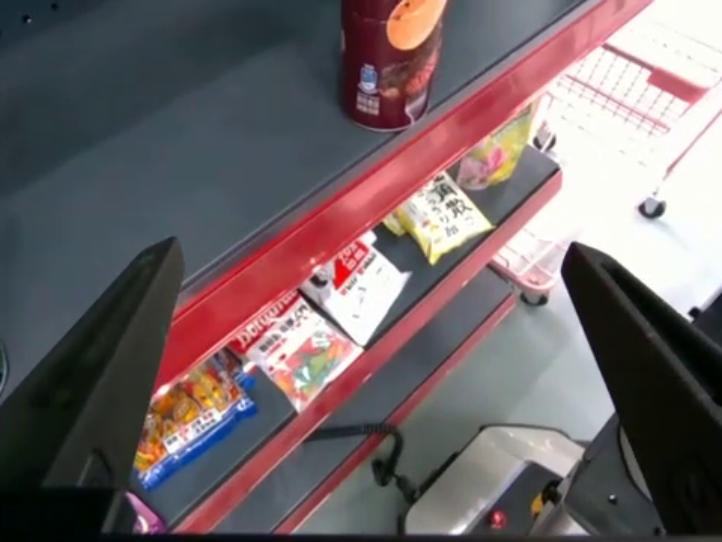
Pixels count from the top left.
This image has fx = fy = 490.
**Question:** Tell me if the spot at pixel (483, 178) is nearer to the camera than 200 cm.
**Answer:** Yes

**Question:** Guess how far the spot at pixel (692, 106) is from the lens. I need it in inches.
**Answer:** 28.4 in

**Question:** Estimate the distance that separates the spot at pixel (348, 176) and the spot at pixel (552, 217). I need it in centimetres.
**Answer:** 119.5 cm

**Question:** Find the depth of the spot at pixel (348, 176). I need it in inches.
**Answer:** 12.6 in

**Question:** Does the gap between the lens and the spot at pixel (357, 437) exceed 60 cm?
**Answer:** Yes

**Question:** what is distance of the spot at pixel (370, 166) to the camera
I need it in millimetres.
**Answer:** 327 mm

